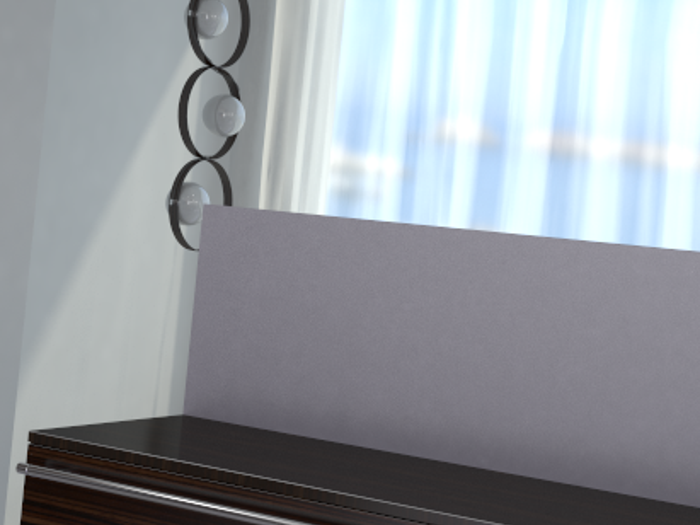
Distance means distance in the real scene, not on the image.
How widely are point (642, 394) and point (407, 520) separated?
552 millimetres

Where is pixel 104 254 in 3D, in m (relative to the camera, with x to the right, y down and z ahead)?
(-0.99, -0.03, 6.15)

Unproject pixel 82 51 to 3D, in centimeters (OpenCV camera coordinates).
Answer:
(-104, -82, 591)

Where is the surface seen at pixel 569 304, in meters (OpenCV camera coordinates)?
(0.41, 0.08, 2.78)

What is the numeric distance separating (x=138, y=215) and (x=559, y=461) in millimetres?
3800

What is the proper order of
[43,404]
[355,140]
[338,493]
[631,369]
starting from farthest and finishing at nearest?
[355,140], [43,404], [631,369], [338,493]

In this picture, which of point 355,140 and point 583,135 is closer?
point 583,135

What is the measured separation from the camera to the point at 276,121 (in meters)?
6.60

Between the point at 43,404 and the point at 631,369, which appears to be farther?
the point at 43,404

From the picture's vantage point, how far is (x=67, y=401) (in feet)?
19.8

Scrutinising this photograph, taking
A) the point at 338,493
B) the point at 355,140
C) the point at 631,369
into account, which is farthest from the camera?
the point at 355,140

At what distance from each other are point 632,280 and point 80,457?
3.42ft

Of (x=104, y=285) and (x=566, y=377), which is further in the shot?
(x=104, y=285)

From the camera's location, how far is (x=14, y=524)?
5856 millimetres

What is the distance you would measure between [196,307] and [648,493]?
1043mm

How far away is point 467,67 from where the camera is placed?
6.16 metres

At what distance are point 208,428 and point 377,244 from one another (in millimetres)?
500

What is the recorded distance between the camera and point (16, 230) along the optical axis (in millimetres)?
4452

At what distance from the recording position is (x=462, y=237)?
9.48 feet

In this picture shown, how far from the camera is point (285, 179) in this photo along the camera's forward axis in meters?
6.60

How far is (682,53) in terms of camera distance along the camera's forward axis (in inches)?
225

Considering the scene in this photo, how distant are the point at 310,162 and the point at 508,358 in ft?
12.5

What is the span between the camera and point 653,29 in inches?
228
